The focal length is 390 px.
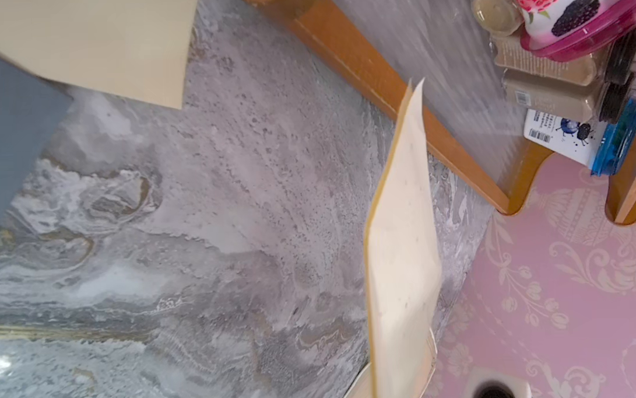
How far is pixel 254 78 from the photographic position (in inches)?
7.30

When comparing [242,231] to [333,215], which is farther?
[333,215]

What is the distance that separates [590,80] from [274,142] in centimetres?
25.1

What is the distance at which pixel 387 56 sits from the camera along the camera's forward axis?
237 mm

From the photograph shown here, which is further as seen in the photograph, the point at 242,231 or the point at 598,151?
the point at 598,151

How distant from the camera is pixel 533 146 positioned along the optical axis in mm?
509

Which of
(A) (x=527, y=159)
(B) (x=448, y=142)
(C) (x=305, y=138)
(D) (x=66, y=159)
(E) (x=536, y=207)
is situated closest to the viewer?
(D) (x=66, y=159)

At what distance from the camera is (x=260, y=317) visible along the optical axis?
0.244 metres

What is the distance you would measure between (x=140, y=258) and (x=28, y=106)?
0.066 metres

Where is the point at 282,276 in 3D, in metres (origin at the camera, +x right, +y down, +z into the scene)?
(-0.020, 0.045, 0.246)

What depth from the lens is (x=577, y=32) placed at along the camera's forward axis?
202mm

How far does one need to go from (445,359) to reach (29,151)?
0.639m

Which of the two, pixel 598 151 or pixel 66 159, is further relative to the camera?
pixel 598 151

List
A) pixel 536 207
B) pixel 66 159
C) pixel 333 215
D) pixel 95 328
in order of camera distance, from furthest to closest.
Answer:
1. pixel 536 207
2. pixel 333 215
3. pixel 95 328
4. pixel 66 159

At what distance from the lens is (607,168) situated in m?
0.409

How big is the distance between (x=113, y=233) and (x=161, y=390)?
0.289ft

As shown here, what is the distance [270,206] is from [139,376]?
0.314 ft

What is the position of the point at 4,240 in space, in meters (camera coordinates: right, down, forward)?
(-0.096, 0.013, 0.141)

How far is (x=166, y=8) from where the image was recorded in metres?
0.150

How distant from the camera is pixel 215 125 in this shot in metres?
0.180

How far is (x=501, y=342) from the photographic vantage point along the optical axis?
0.583 meters

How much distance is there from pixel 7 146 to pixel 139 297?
0.243ft

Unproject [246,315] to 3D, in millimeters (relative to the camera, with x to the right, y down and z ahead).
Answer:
(-39, 63, 234)
